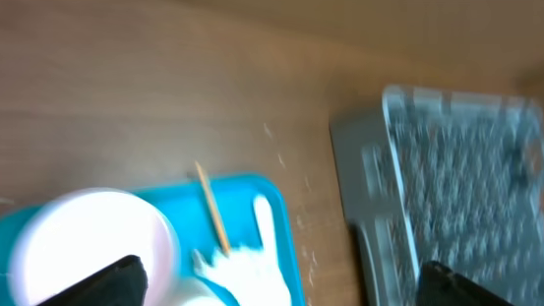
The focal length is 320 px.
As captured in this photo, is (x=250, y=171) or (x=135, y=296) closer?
(x=135, y=296)

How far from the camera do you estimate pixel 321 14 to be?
1.599 feet

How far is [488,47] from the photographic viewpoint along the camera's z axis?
648mm

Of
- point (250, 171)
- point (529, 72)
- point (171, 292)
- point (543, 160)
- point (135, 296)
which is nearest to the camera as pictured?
point (135, 296)

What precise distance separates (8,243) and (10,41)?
0.193 meters

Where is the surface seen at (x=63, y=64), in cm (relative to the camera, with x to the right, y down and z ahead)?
(-21.6, -9.2, 33.7)

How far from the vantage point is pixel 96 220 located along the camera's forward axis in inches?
11.03

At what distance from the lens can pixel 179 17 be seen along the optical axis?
41.4cm

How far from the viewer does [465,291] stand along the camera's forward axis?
0.071 metres

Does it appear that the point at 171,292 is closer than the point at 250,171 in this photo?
Yes

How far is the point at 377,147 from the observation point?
426 millimetres

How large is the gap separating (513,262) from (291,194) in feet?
1.786

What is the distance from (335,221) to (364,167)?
0.090 metres

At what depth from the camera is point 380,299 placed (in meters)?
0.428

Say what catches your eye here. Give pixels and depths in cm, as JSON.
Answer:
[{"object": "rack", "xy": [361, 178], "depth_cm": 44.8}, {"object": "pink bowl", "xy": [84, 242], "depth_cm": 27.6}, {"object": "stick", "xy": [214, 213], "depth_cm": 36.8}]

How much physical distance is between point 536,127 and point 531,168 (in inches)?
3.85

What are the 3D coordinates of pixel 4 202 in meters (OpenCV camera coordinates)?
(-0.239, 0.044, 0.290)

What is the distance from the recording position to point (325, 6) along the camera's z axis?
47.1cm
